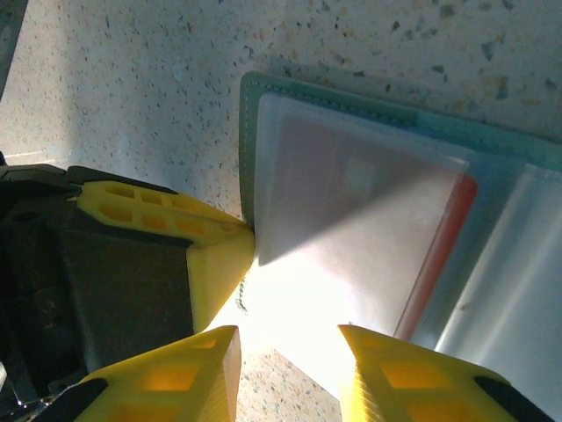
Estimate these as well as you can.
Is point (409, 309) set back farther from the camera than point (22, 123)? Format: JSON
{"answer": false}

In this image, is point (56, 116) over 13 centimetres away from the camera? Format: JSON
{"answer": true}

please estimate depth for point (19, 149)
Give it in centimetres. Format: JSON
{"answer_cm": 39.1}

